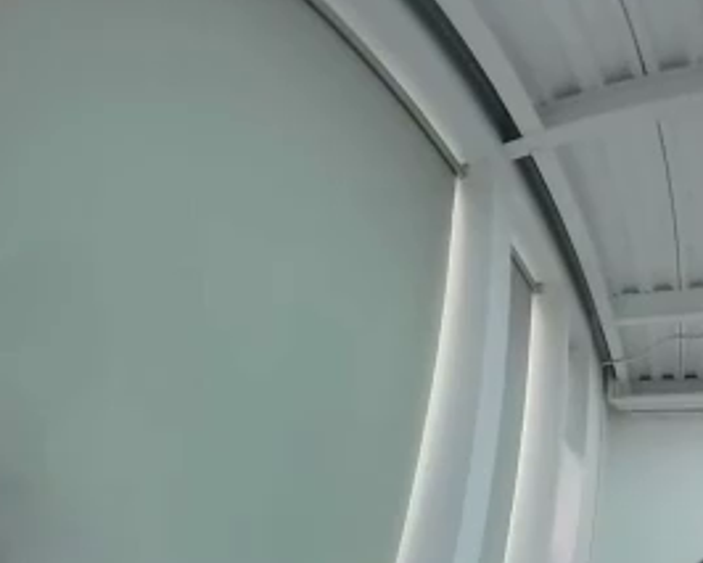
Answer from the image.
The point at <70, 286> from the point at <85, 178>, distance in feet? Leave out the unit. 0.7
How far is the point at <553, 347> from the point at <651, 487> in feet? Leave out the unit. 8.5
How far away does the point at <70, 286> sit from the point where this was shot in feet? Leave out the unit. 2.0
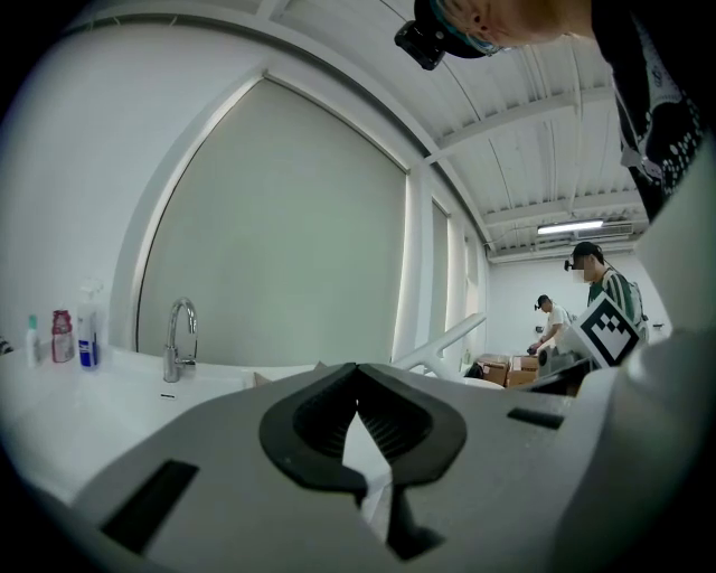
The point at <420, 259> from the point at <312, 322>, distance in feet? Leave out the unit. 3.3
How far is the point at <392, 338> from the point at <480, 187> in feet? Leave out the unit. 8.4
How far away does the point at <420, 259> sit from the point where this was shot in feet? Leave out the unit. 4.5
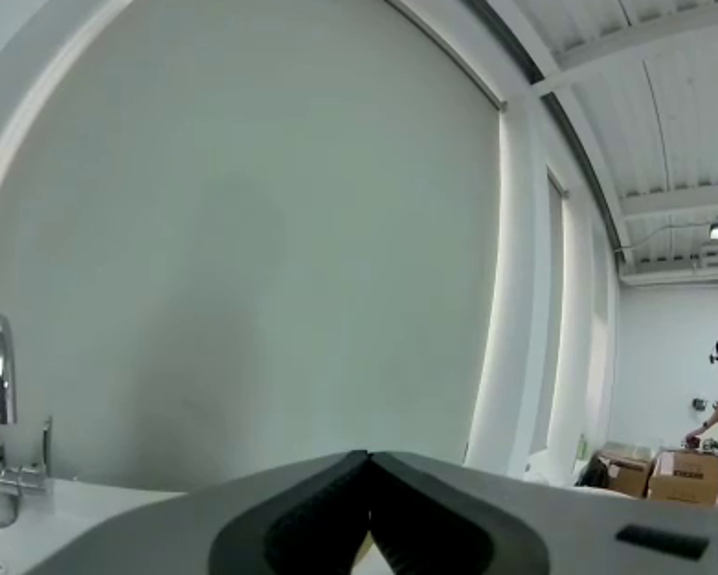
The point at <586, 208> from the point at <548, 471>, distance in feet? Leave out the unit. 6.9
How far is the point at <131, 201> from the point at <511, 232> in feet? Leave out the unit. 4.6
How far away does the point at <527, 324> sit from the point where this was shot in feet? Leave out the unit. 3.4
